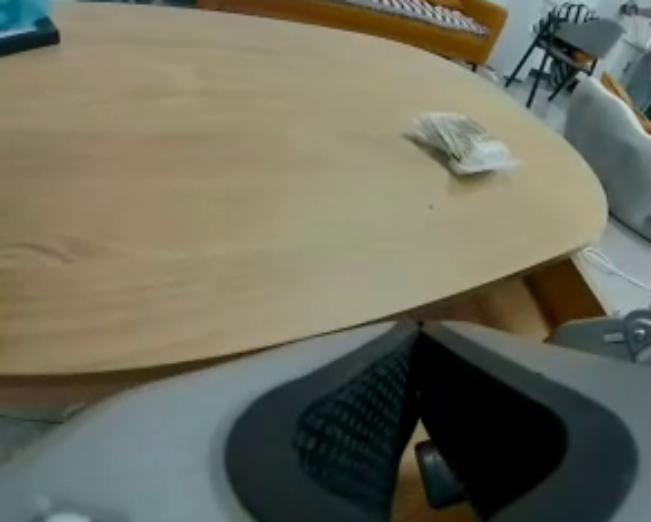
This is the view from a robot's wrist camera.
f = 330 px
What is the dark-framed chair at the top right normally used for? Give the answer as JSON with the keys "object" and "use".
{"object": "chair", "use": "sitting on"}
Need the farther of the counter at (141, 201) and the small crumpled packet at (462, 143) from the camera.
the small crumpled packet
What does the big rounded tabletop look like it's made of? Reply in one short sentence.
It looks like light-coloured wood.
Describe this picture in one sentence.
A gripper with grey and black jaws is in front of a rounded table with a small whitish packet on it, with furniture in the room behind.
